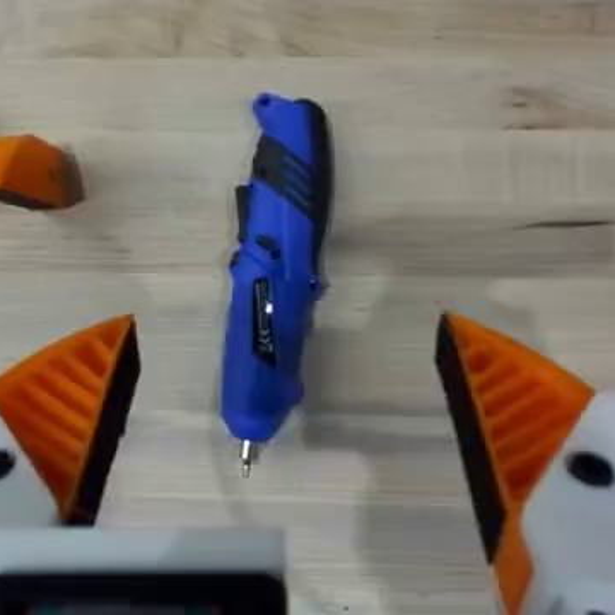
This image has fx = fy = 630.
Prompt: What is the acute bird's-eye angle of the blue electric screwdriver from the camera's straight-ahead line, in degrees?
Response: 4

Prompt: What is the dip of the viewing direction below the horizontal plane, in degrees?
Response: 87

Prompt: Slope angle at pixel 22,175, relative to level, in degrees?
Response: 86

